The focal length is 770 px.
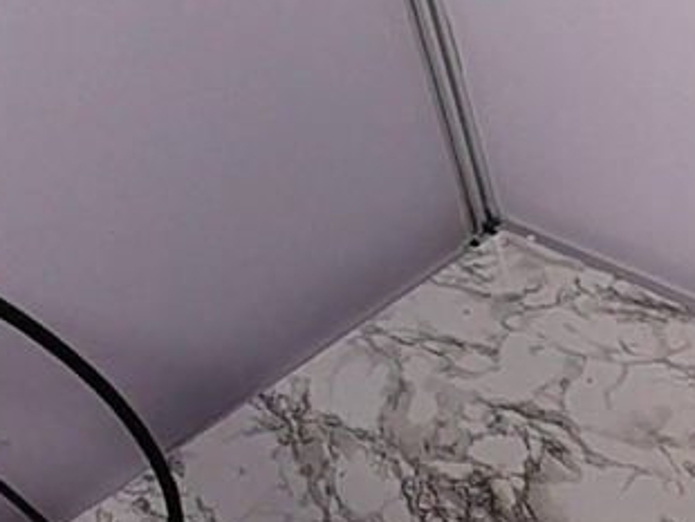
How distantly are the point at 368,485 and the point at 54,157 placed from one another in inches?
16.44

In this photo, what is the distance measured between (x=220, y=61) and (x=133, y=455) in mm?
430

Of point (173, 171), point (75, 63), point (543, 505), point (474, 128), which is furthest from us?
point (474, 128)

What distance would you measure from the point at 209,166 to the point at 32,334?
24.6cm

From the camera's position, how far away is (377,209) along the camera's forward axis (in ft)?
2.990

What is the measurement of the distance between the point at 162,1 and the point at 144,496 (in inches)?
19.09

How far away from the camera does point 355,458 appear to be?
2.248 ft

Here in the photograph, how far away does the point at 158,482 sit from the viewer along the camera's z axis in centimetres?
74.5

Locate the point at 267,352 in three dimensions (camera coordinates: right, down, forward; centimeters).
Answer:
(-9.1, 10.4, 88.0)

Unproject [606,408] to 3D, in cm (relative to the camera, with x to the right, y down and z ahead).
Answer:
(22.3, 12.7, 63.4)

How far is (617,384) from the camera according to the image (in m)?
0.654

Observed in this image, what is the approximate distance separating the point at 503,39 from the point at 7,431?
2.168 ft

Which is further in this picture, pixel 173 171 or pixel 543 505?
pixel 173 171

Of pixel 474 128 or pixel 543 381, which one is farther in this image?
pixel 474 128

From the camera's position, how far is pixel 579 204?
83.2 cm

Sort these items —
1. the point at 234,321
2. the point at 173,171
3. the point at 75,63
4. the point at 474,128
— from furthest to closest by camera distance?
the point at 474,128 > the point at 234,321 > the point at 173,171 > the point at 75,63

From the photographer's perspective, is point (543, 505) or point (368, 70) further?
point (368, 70)

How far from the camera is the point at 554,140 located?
814 mm

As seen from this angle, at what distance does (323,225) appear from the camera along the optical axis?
877mm

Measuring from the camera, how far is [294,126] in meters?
0.824

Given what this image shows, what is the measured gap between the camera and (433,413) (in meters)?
0.701

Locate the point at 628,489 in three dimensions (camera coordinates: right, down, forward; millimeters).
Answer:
(218, 177, 555)

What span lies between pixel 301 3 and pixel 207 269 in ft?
0.976
